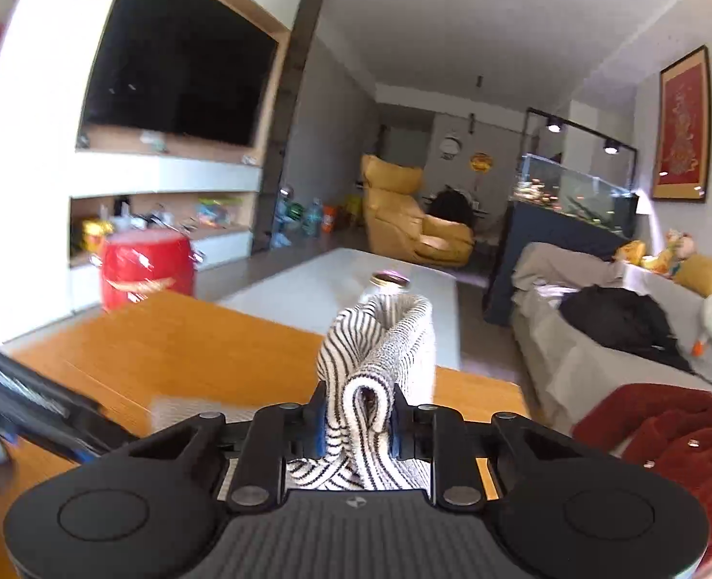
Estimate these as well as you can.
Input: How far into the scene is the sofa at (x=594, y=354), counting from the camera?
Output: 0.94m
Input: Which is closest to the camera between the grey coffee table at (x=314, y=287) and the surface at (x=126, y=523)?
Output: The surface at (x=126, y=523)
Input: Please determine whether the surface at (x=283, y=268) is closer to the camera than the red pot at (x=147, y=268).
Output: No
Input: what's the real distance the sofa at (x=594, y=354) to the grey coffee table at (x=314, y=287)
Output: 0.92m
Input: How much distance lies between the red pot at (x=147, y=268) and the surface at (x=246, y=225), point to point?
Output: 2.16m
Input: Next, the distance between the surface at (x=126, y=523) and the surface at (x=283, y=268).
Output: 2.76m
Input: Checking: how far is the surface at (x=246, y=225) from my camera right now?
Output: 2.78m
